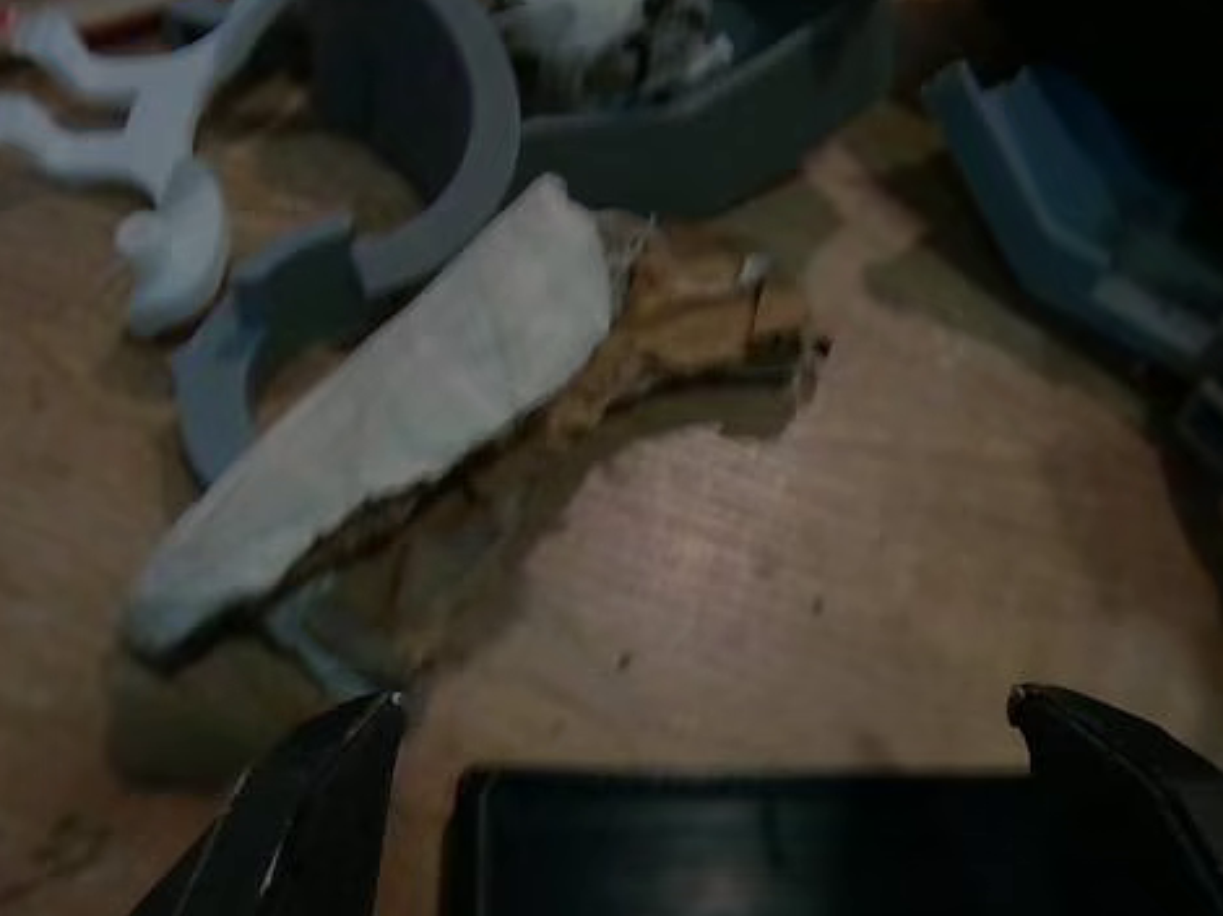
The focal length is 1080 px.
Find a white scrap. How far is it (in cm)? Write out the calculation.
Position in the image: (487, 344)
Edges: (151, 655), (600, 236)
Size in pixels = √((600 - 151)² + (655 - 236)²) = 614 px
Real size ≈ 8.1 cm
Depth = focal length × real size / size in pixels = 1080 × 8.1 / 614 = 14.2 cm
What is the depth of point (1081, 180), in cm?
20.3
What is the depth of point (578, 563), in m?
0.15
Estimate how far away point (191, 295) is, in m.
0.16
